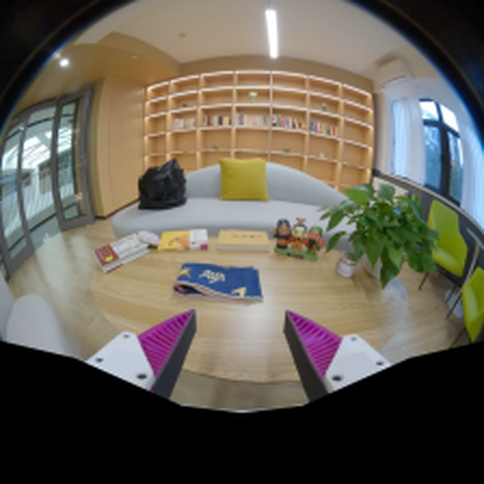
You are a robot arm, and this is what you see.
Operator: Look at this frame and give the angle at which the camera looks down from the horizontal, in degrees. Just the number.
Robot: 28
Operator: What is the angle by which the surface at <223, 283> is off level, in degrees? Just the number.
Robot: 2
